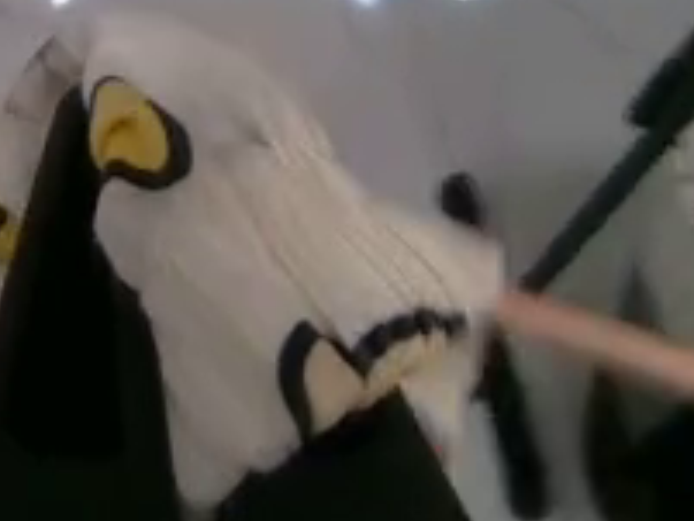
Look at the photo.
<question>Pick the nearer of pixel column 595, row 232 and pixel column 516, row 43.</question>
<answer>Pixel column 595, row 232</answer>
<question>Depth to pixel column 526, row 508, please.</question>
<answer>4.2 ft</answer>
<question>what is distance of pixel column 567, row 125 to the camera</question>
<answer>5.1 ft</answer>
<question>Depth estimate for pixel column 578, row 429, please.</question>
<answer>4.4 ft</answer>
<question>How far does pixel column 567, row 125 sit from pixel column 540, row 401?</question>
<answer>1.3 ft</answer>
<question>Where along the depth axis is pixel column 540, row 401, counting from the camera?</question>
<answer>4.5 ft</answer>
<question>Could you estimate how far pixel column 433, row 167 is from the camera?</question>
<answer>4.8 ft</answer>
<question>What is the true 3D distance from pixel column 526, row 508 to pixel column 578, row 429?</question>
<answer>0.4 ft</answer>
